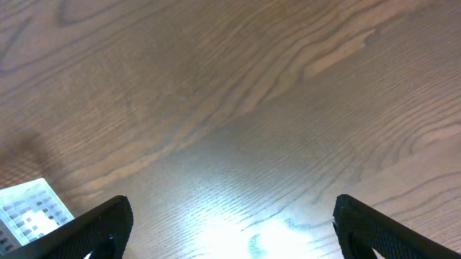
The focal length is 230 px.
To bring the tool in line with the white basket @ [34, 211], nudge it left.
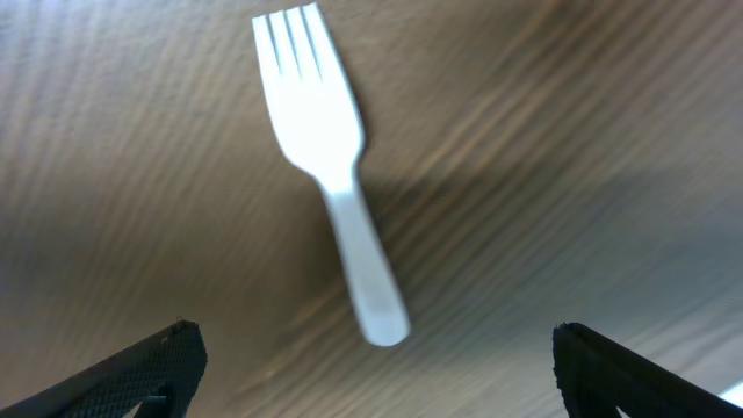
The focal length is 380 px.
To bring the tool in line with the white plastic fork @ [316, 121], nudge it left.
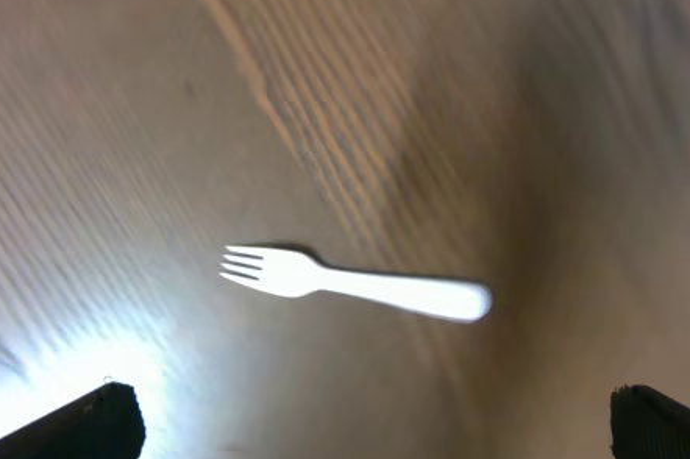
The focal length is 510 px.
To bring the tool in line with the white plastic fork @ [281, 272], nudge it left.
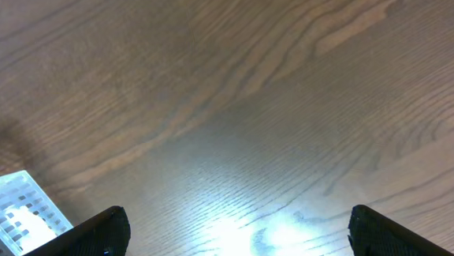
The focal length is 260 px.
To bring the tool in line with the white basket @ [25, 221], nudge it left.
